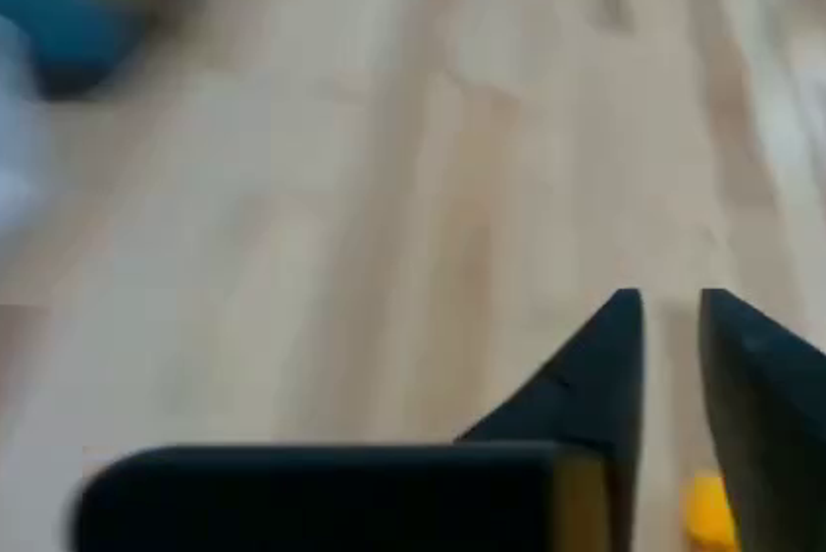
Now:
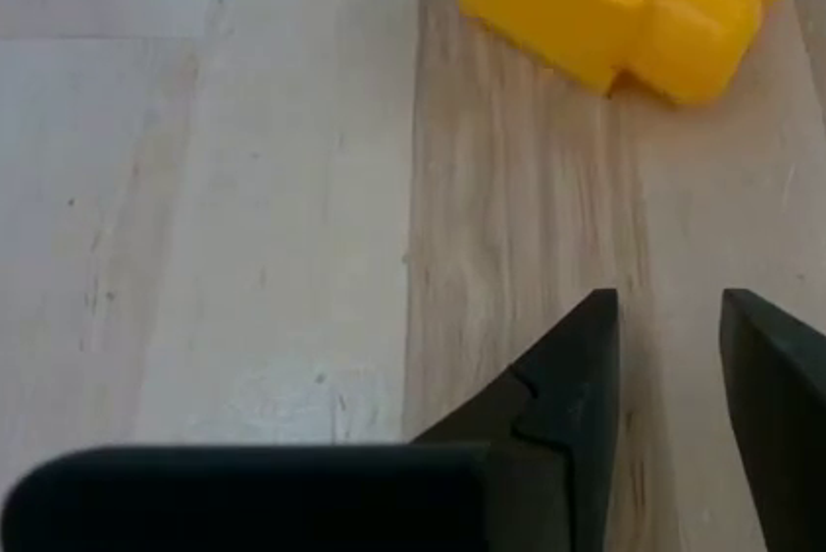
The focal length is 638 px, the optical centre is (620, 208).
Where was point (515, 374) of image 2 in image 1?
on the gripper
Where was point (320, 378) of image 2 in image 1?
out of view
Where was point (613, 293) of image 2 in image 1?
on the gripper
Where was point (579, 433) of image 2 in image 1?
on the gripper
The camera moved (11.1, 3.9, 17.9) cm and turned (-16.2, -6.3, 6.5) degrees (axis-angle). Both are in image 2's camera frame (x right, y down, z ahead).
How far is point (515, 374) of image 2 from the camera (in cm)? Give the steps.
In image 1: it moves with the camera, so can't triangulate
Depth by eye ≈ 7.3 cm
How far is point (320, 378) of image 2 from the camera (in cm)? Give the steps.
In image 1: out of view, so can't triangulate
Depth by eye ≈ 11.1 cm
